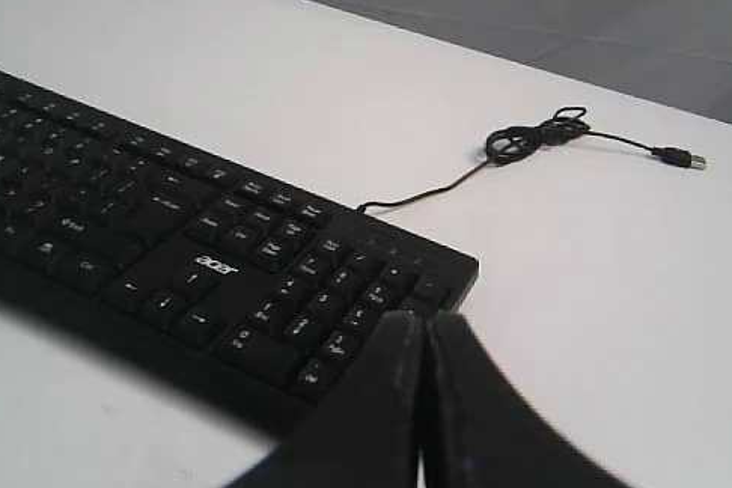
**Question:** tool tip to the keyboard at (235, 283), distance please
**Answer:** 0.259 metres

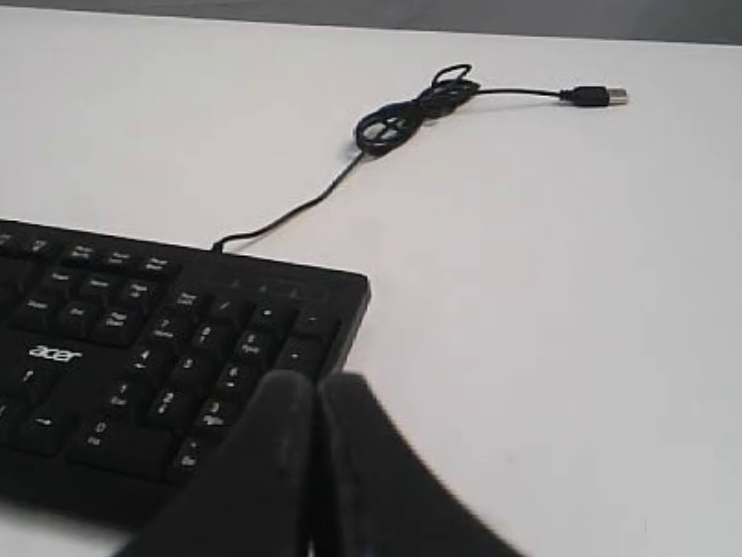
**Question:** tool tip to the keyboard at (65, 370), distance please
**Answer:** 0.266 metres

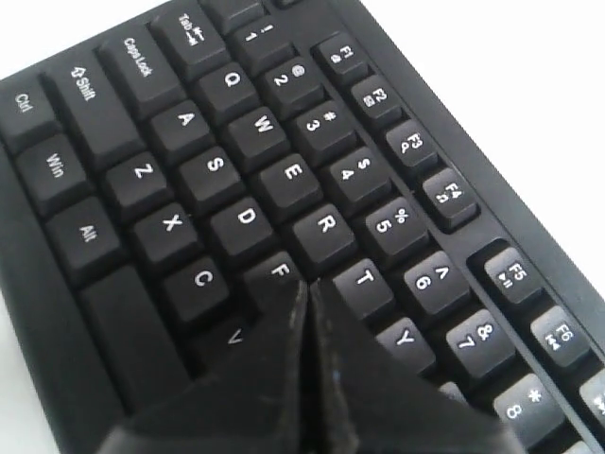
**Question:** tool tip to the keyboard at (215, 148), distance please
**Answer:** 0.062 metres

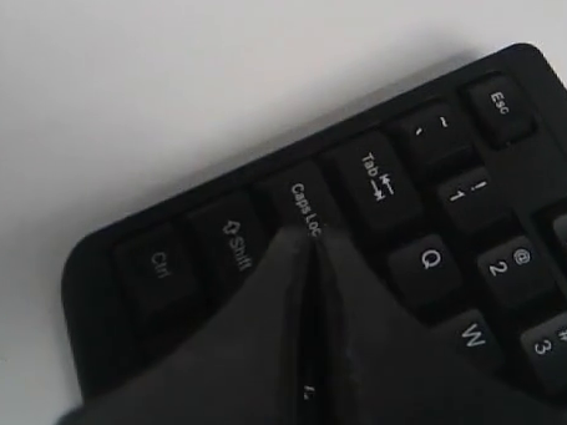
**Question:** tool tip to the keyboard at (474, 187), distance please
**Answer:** 0.055 metres

